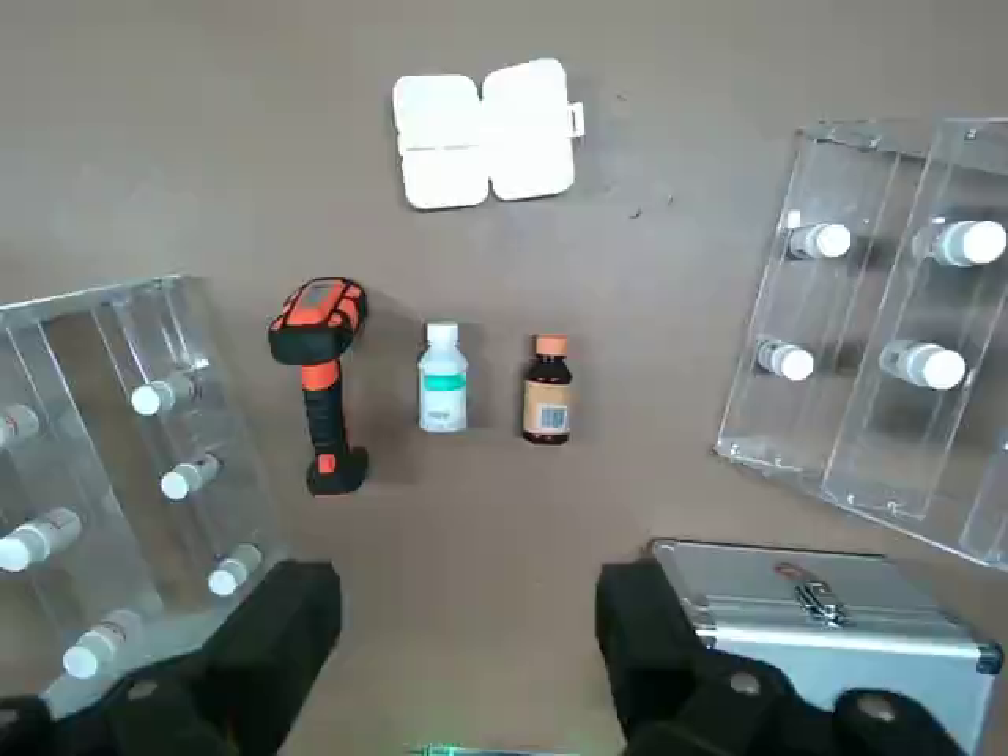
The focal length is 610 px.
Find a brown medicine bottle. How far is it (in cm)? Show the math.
Position in the image: (547, 377)
Edges: (545, 443), (549, 336)
Apparent span = sqrt((549 - 545)^2 + (443 - 336)^2) = 107 px
Real span: about 9.8 cm
Depth = focal length * real span / apparent span = 610 * 9.8 / 107 = 55.9 cm
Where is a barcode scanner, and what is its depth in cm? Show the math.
Position in the image: (320, 322)
Edges: (316, 279), (319, 495)
Apparent span = sqrt((319 - 316)^2 + (495 - 279)^2) = 216 px
Real span: about 19.7 cm
Depth = focal length * real span / apparent span = 610 * 19.7 / 216 = 55.6 cm
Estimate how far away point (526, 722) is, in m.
0.674
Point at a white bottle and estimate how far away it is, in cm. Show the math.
Position in the image: (443, 366)
Edges: (443, 323), (443, 432)
Apparent span = 432 - 323 = 109 px
Real span: about 9.9 cm
Depth = focal length * real span / apparent span = 610 * 9.9 / 109 = 55.4 cm
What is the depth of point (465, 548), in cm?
63.4
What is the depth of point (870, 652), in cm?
46.2
